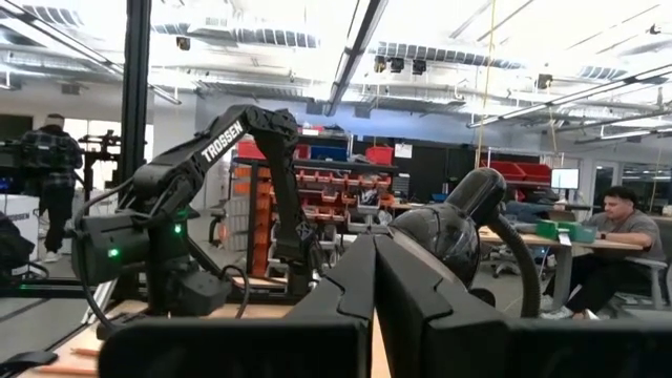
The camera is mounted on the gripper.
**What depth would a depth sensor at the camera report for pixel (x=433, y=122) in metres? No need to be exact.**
4.9

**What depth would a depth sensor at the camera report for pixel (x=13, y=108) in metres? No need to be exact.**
4.2

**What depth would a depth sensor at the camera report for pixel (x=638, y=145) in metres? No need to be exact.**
4.8

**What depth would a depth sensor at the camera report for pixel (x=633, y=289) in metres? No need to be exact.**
2.4

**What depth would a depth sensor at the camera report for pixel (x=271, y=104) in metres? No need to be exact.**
4.8

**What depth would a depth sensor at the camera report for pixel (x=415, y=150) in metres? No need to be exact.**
4.6

